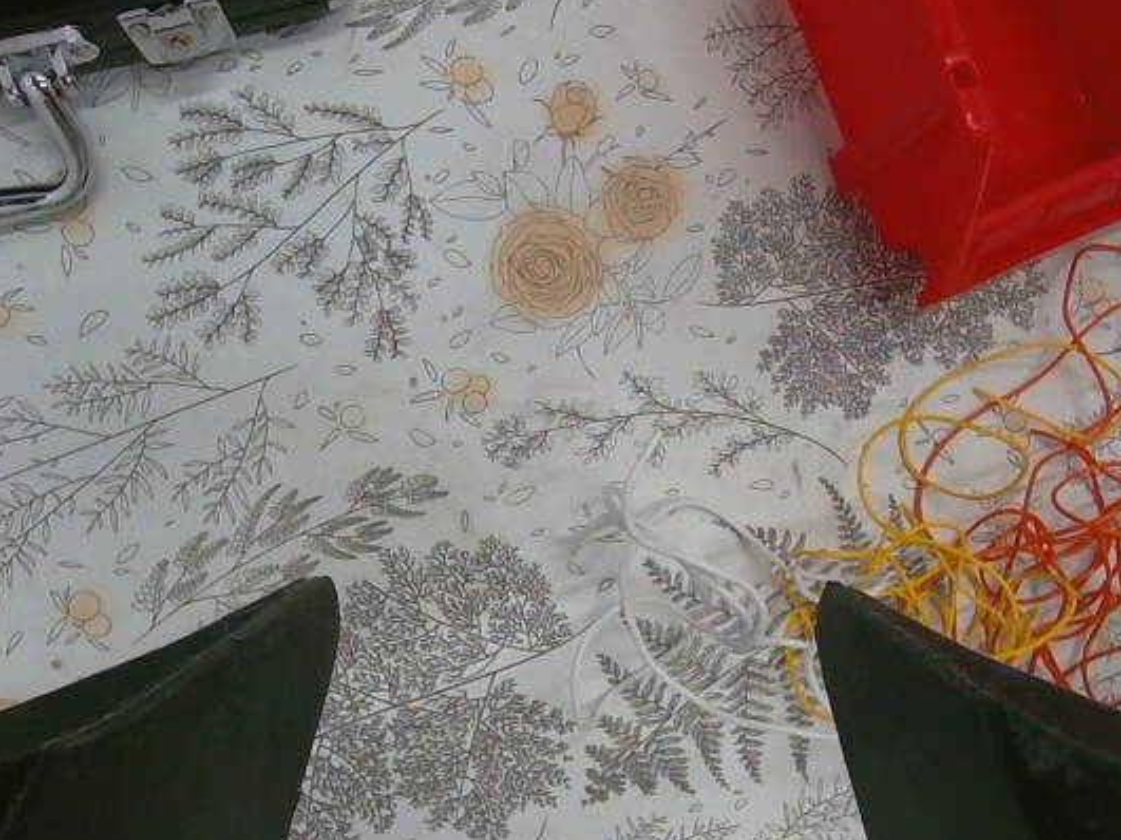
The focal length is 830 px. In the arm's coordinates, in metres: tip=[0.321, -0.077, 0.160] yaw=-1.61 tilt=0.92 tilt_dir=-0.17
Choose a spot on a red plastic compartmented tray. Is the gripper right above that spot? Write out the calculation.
Red plastic compartmented tray: pixel (1016, 121)
Spot straight below the gripper: (517, 570)
Offset right in the image ≈ 0.187 m
Offset up in the image ≈ 0.168 m
Image right, in the arm's axes = (cos(yaw), sin(yaw)) = (cos(-1.61), sin(-1.61)) = (-0.039, -0.999)
Image up, in the arm's axes = (-sin(yaw), cos(yaw)) = (0.999, -0.039)
Move = offset right × image right + offset up × image up = 0.187 × (-0.039, -0.999) + 0.168 × (0.999, -0.039) = (0.161, -0.193) m
Target = tip + move = (0.321, -0.077) + (0.161, -0.193) = (0.482, -0.270) m
Length of the move = √(0.161² + (-0.193)²) = 0.251 m
Lined up (within 0.02 m)? 0.251 ≥ 0.02, so no
